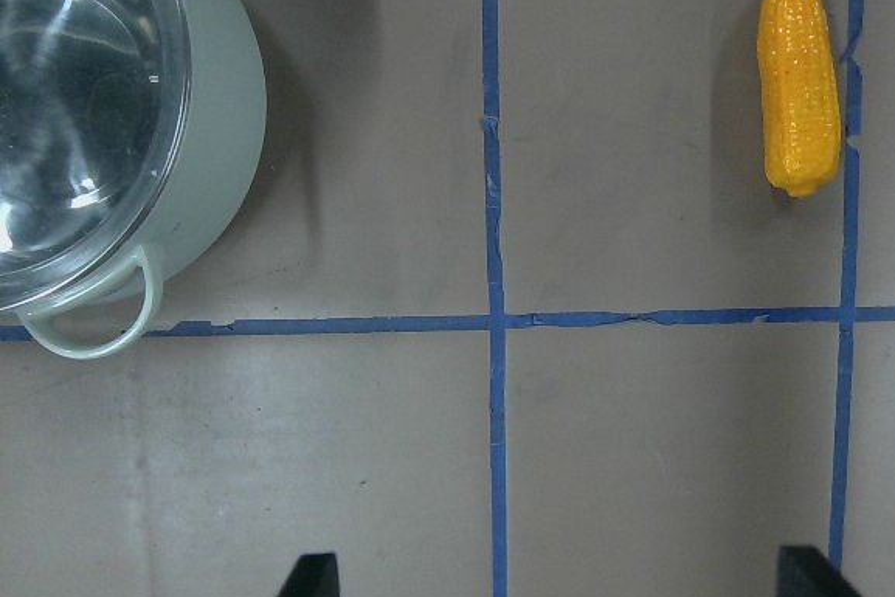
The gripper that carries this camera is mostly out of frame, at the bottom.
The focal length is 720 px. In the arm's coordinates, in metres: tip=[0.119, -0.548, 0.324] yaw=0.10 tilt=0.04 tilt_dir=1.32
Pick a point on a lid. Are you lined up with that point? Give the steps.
Lid: pixel (95, 42)
Where the gripper would land: (514, 365)
Error right in the picture ≈ -0.241 m
Error up in the picture ≈ 0.200 m
Picture right, in the arm's axes = (cos(yaw), sin(yaw)) = (cos(0.10), sin(0.10)) = (0.995, 0.100)
Picture up, in the arm's axes = (-sin(yaw), cos(yaw)) = (-0.100, 0.995)
Move = error right × picture right + error up × picture up = -0.241 × (0.995, 0.100) + 0.200 × (-0.100, 0.995) = (-0.260, 0.175) m
Target = tip + move = (0.119, -0.548) + (-0.260, 0.175) = (-0.141, -0.373) m
Length of the move = √((-0.260)² + 0.175²) = 0.313 m
Lined up (within 0.02 m)? 0.313 ≥ 0.02, so no
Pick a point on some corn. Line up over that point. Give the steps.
Corn: pixel (801, 112)
Where the gripper would land: (514, 365)
Error right in the picture ≈ 0.171 m
Error up in the picture ≈ 0.157 m
Picture right, in the arm's axes = (cos(yaw), sin(yaw)) = (cos(0.10), sin(0.10)) = (0.995, 0.100)
Picture up, in the arm's axes = (-sin(yaw), cos(yaw)) = (-0.100, 0.995)
Move = error right × picture right + error up × picture up = 0.171 × (0.995, 0.100) + 0.157 × (-0.100, 0.995) = (0.154, 0.173) m
Target = tip + move = (0.119, -0.548) + (0.154, 0.173) = (0.273, -0.375) m
Length of the move = √(0.154² + 0.173²) = 0.232 m
Already lined up (within 0.02 m)? 0.232 ≥ 0.02, so no
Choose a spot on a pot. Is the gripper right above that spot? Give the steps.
Pot: pixel (132, 82)
Where the gripper would land: (514, 365)
Error right in the picture ≈ -0.223 m
Error up in the picture ≈ 0.178 m
Picture right, in the arm's axes = (cos(yaw), sin(yaw)) = (cos(0.10), sin(0.10)) = (0.995, 0.100)
Picture up, in the arm's axes = (-sin(yaw), cos(yaw)) = (-0.100, 0.995)
Move = error right × picture right + error up × picture up = -0.223 × (0.995, 0.100) + 0.178 × (-0.100, 0.995) = (-0.240, 0.155) m
Target = tip + move = (0.119, -0.548) + (-0.240, 0.155) = (-0.121, -0.393) m
Length of the move = √((-0.240)² + 0.155²) = 0.286 m
Lined up (within 0.02 m)? 0.286 ≥ 0.02, so no
